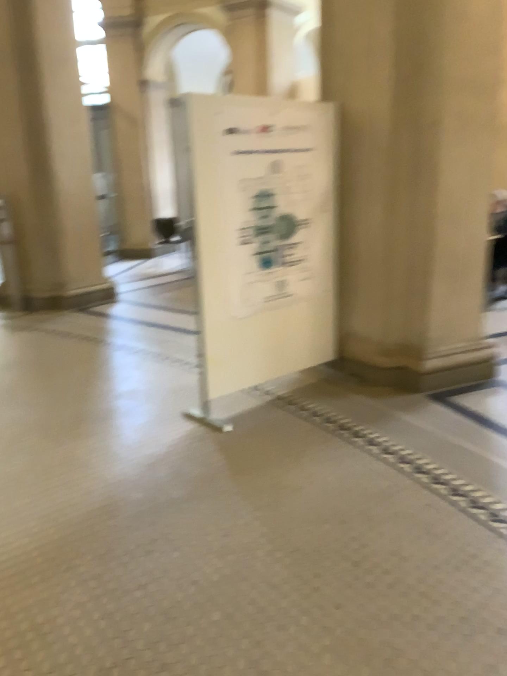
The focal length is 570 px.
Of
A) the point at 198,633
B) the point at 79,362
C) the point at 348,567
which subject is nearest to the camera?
the point at 198,633

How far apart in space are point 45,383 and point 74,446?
48.7 inches

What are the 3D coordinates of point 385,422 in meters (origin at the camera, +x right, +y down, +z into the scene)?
(0.81, 0.54, 3.52)

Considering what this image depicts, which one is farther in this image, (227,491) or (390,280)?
(390,280)

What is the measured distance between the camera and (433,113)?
3.60 meters

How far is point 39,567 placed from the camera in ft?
7.54

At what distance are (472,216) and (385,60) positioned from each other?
3.84 ft

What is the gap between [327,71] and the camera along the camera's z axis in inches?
160

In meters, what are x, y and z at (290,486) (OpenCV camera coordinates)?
(0.18, 0.75, 2.82)

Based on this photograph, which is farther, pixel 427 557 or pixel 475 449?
pixel 475 449

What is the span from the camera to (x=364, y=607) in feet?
6.64

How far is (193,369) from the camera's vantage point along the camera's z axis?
4531 millimetres

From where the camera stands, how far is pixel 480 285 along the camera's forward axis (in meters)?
4.07

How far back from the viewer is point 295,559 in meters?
2.28

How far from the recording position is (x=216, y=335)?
3.48 m

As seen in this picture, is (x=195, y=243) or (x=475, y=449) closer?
(x=475, y=449)

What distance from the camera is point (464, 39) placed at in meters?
3.46

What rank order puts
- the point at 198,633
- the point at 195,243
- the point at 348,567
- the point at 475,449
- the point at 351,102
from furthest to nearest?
1. the point at 351,102
2. the point at 195,243
3. the point at 475,449
4. the point at 348,567
5. the point at 198,633

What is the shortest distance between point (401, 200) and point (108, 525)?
275cm

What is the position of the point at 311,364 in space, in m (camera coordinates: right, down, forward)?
(0.42, 0.21, 4.16)

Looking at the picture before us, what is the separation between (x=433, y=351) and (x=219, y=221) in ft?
5.79

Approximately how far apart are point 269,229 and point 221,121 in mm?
721

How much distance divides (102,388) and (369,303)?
2056 mm
